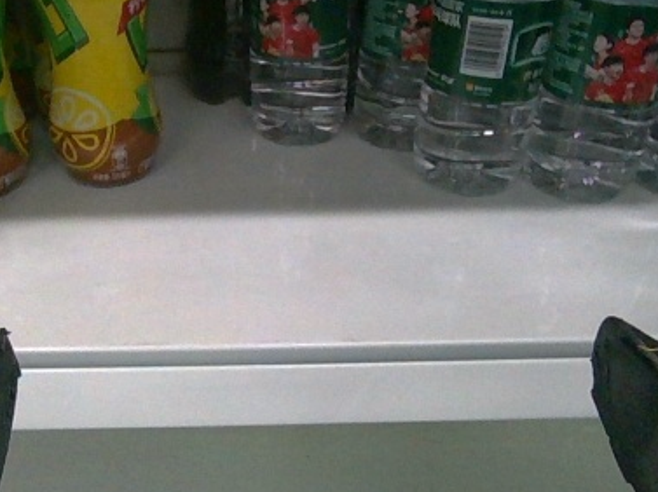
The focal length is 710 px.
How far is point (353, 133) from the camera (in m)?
0.490
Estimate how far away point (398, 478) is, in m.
0.543
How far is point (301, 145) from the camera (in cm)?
47.4
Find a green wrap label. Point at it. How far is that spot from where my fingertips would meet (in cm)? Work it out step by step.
Where the fingertips would meet: pixel (299, 369), depth ≈ 10.0 cm
Green wrap label: pixel (487, 42), depth ≈ 36.6 cm
Ahead = object depth − fingertip depth = 36.6 − 10.0 = 26.6 cm
Right of the fingertips ≈ 12.2 cm
Down from the fingertips ≈ -11.1 cm
Straight-line distance = √(ahead² + right² + down²) = √(26.6² + 12.2² + (-11.1)²) = 31.3 cm
